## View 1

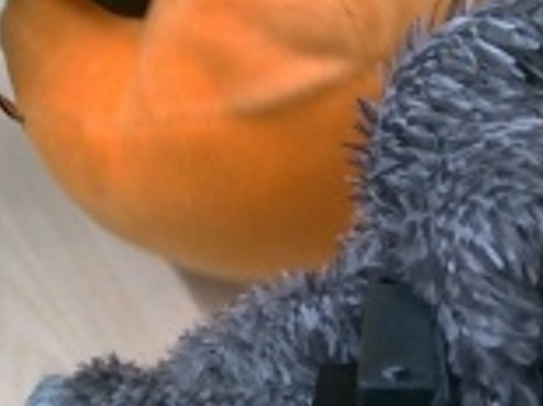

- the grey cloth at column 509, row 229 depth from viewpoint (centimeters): 8.3
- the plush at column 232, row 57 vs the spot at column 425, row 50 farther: plush at column 232, row 57
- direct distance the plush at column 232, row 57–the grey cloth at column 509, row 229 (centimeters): 9.0
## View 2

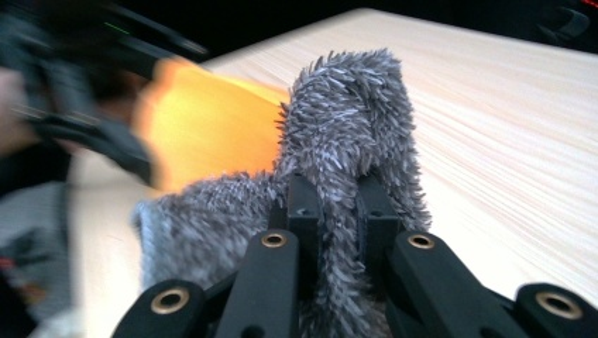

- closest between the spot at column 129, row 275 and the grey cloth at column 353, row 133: grey cloth at column 353, row 133
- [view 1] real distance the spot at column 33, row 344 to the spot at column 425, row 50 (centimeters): 20.5
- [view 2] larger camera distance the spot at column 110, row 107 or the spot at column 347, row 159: spot at column 110, row 107
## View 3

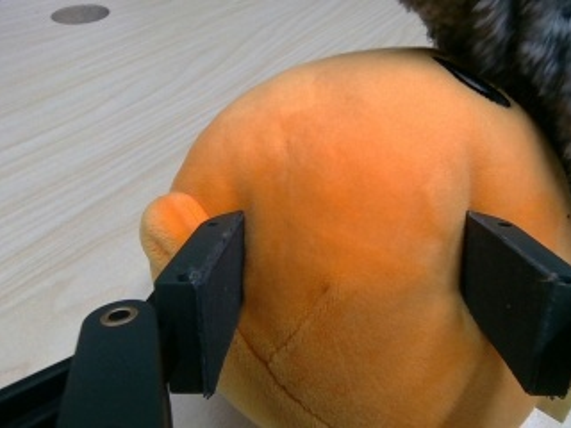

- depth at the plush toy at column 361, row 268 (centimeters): 8.0
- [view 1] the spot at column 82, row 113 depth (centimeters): 18.9
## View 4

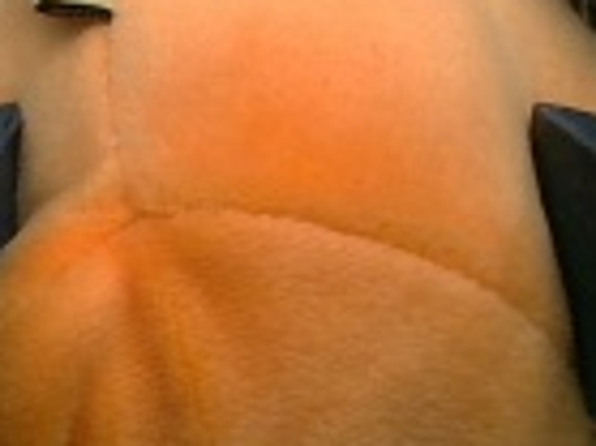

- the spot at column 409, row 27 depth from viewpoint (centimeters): 8.7
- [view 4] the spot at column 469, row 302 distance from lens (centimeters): 8.2
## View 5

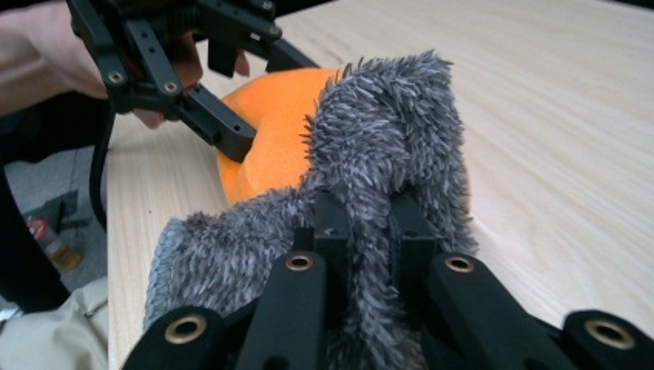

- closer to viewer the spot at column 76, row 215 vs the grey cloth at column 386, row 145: grey cloth at column 386, row 145
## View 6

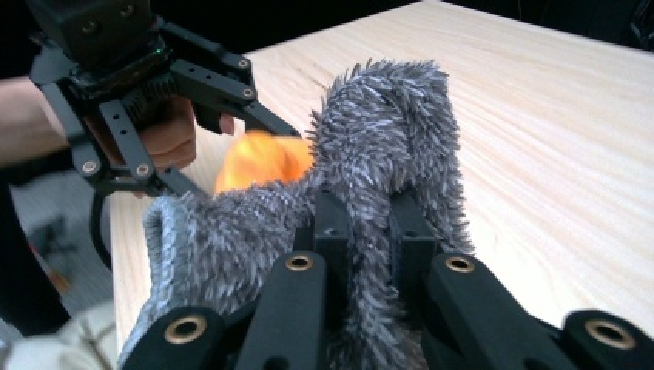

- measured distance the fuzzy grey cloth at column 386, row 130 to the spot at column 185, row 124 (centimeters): 17.0
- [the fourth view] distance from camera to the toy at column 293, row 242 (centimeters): 7.8
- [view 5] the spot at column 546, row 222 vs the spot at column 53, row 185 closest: spot at column 546, row 222
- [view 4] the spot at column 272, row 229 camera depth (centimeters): 7.8
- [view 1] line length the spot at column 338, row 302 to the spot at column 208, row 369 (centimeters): 1.7
